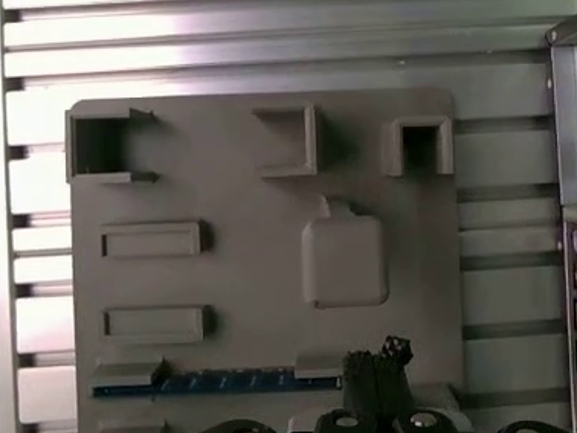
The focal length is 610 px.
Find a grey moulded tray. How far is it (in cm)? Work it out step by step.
Pixel: (263, 197)
Edges: (73, 286), (459, 269)
Span in pixels = √((459 - 73)² + (286 - 269)²) = 386 px
Physical span ≈ 21.6 cm
Depth = focal length × physical span / span in pixels = 610 × 21.6 / 386 = 34.1 cm
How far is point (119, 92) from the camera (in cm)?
34.8
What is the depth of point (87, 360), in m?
0.34
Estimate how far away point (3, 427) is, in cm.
34.0
